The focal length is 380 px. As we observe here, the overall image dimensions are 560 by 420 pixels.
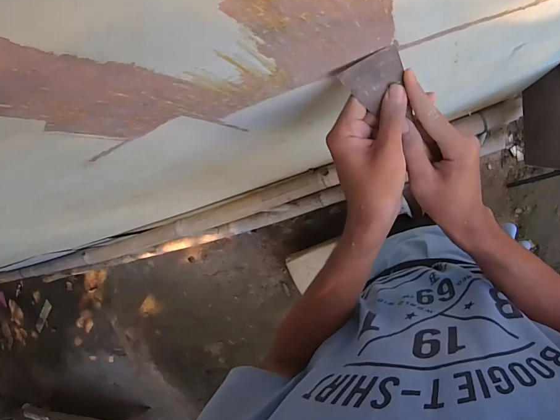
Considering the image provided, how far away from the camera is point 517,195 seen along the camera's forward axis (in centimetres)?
143.5

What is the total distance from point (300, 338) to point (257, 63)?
11.75 inches

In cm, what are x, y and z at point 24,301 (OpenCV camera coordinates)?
(-207.8, 83.1, 252.7)

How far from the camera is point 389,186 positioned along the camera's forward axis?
320 millimetres

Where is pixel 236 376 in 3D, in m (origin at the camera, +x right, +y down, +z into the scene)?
(-0.051, 0.185, 0.391)

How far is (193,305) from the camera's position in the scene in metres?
1.99

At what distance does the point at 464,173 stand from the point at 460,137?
34 millimetres

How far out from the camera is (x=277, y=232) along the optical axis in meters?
1.76

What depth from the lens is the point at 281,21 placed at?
0.666 ft

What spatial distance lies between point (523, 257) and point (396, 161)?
0.18m

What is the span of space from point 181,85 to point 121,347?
8.048 ft

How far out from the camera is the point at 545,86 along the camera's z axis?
0.76m

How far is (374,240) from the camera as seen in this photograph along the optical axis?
0.35 m

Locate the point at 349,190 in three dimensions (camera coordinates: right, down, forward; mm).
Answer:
(62, -17, 336)

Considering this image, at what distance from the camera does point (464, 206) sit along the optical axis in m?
0.33

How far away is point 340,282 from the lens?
0.38 m
